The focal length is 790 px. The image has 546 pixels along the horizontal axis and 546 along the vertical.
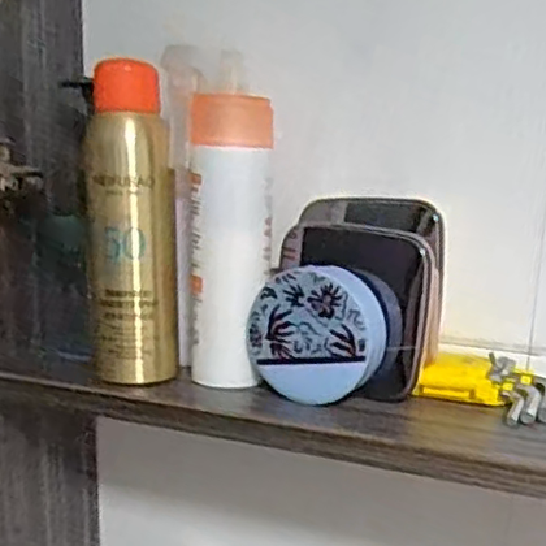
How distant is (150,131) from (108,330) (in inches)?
4.41

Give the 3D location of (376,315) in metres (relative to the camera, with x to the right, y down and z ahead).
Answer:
(0.056, 0.023, 0.421)

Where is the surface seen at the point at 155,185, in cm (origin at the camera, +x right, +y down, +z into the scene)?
(-6.4, -4.7, 45.6)

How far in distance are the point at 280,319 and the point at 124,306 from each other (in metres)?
0.09

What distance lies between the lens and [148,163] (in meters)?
0.45

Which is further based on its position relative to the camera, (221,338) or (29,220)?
(29,220)

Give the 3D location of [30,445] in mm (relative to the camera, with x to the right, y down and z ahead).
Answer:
(-161, 116, 534)

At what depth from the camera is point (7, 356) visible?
0.51m

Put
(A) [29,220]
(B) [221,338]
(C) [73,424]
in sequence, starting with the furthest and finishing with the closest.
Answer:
(C) [73,424]
(A) [29,220]
(B) [221,338]

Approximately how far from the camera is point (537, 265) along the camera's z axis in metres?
0.46

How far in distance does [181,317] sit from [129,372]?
0.04m

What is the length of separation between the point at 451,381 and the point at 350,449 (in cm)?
8.7

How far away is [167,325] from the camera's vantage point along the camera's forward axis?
0.47m

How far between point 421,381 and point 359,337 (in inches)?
2.22

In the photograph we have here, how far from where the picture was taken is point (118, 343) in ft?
1.50

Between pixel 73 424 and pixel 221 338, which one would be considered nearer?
pixel 221 338

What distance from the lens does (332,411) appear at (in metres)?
0.43

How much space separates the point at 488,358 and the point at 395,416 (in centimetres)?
6.8

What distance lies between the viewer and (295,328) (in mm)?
426

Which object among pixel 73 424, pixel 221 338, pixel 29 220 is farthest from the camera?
pixel 73 424

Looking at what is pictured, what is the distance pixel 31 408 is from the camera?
21.00 inches

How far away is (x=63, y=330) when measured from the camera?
54.2 cm
